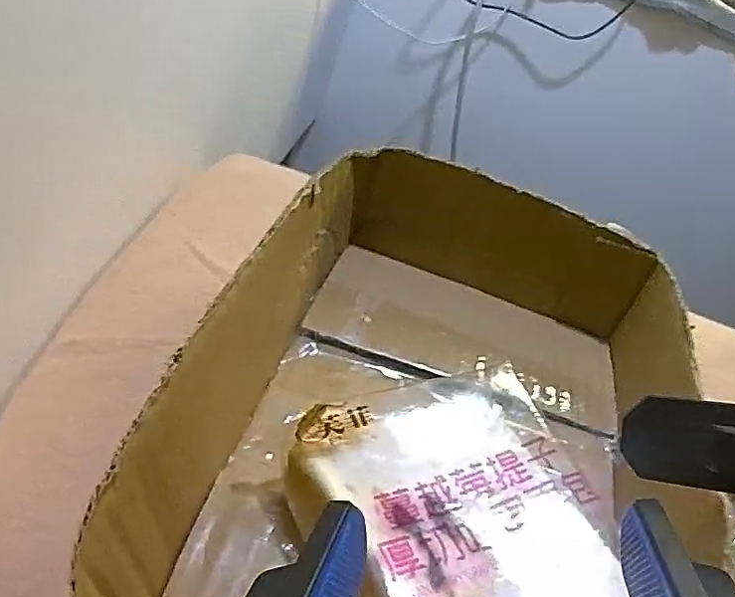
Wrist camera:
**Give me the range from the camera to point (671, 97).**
Approximately 0.659 m

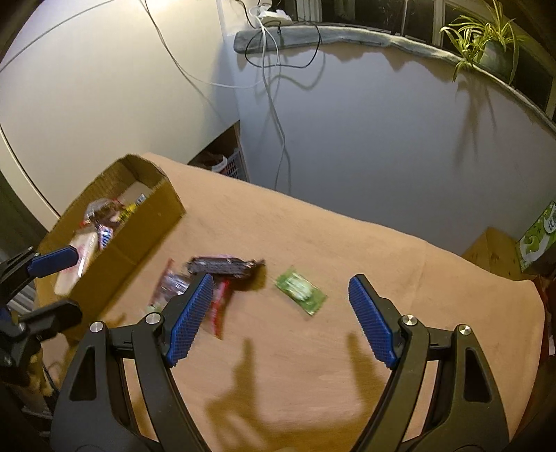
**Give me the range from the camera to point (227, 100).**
Approximately 0.617 m

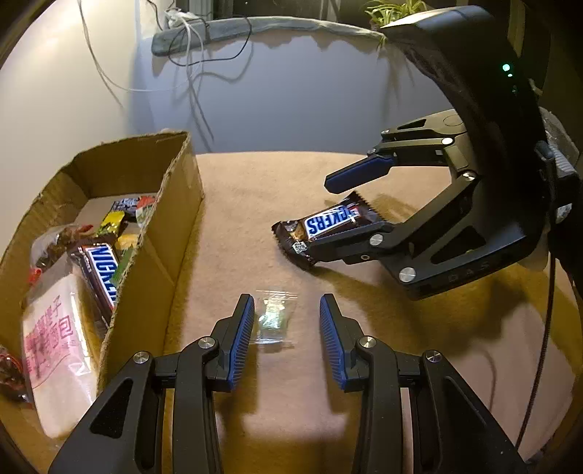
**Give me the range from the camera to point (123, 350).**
Approximately 0.069 m

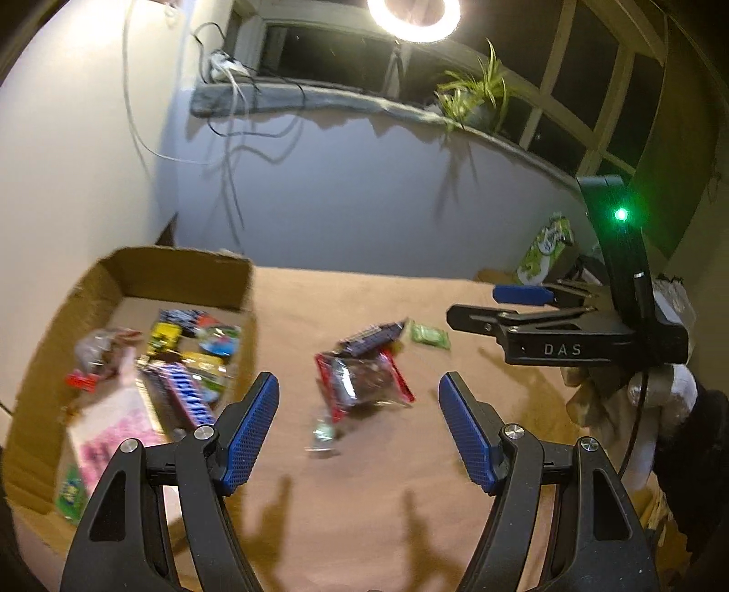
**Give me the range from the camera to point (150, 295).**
Approximately 0.232 m

